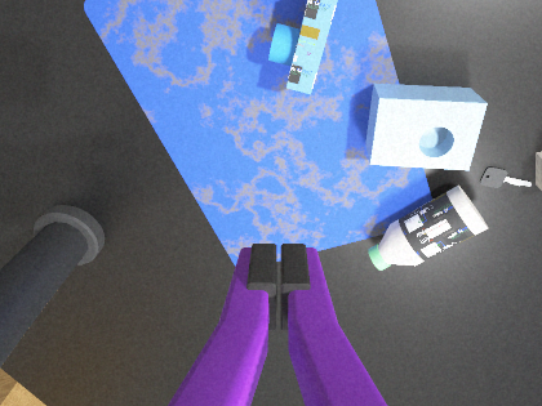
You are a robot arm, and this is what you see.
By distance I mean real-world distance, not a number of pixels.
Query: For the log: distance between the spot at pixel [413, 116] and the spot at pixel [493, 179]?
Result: 0.15 m
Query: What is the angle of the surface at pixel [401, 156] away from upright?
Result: 90 degrees
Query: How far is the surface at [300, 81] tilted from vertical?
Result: 90 degrees
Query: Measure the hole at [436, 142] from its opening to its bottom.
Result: 0.02 m
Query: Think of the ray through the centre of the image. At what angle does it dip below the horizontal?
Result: 56 degrees
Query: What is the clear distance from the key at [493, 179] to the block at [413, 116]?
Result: 0.05 m
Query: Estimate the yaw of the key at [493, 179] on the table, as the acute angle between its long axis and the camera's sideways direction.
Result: 10 degrees
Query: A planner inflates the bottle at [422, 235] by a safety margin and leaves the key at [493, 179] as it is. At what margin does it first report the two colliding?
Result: 0.02 m
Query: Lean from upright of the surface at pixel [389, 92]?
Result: 0 degrees
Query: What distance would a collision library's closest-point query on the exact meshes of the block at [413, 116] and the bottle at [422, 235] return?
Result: 0.04 m
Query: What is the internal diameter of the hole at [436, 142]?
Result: 0.03 m
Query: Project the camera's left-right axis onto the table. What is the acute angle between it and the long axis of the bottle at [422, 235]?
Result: 42 degrees
